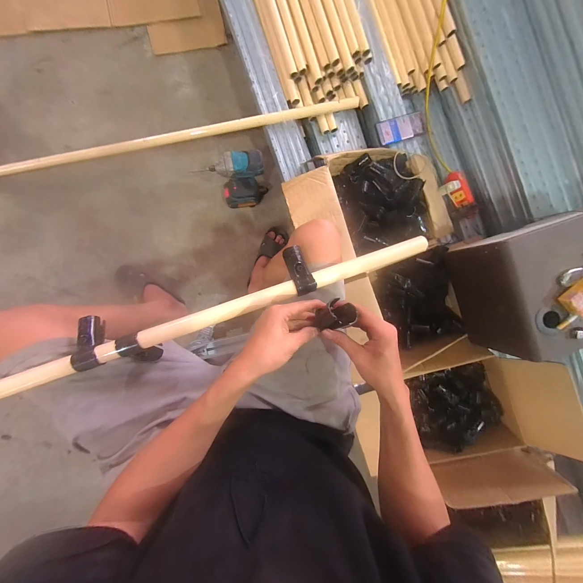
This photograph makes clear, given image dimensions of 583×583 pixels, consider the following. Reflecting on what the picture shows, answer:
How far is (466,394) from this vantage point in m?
0.775

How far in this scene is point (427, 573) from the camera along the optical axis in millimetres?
234

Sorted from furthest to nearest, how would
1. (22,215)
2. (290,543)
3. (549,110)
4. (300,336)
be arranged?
(22,215) → (549,110) → (300,336) → (290,543)

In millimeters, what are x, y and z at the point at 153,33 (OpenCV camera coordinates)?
(-485, -908, 883)

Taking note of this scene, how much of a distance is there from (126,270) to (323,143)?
0.788m

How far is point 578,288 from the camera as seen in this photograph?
1.674 ft

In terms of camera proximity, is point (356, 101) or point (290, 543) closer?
point (290, 543)

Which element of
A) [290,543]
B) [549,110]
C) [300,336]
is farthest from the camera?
[549,110]

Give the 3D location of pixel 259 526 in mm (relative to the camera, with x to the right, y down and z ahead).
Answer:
(-32, 239, 255)

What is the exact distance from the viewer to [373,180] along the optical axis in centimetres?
73.2

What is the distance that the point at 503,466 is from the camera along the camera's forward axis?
710 millimetres

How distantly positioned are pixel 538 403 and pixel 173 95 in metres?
1.458

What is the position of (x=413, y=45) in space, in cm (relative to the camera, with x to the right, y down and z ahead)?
(38.5, -77.6, 79.3)

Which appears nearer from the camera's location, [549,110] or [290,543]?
[290,543]

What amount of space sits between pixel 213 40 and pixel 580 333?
53.09 inches

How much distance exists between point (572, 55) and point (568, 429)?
3.184ft

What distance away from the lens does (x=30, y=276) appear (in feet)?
2.712

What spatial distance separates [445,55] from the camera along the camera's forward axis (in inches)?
30.84

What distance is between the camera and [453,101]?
84.7 centimetres

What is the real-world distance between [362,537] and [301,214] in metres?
0.604

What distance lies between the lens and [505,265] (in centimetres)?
54.0

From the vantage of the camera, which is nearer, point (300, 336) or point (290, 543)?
point (290, 543)

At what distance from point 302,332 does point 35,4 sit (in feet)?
4.638
